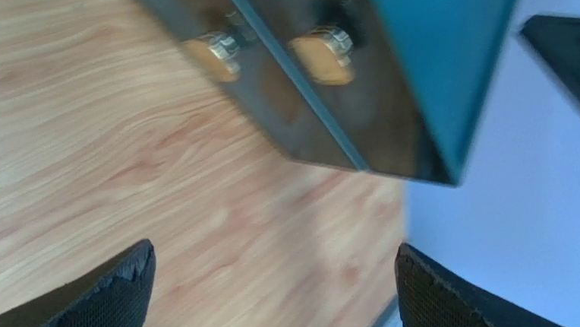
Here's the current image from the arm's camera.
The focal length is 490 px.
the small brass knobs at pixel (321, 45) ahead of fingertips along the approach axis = 13 cm
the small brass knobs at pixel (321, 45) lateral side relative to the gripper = right
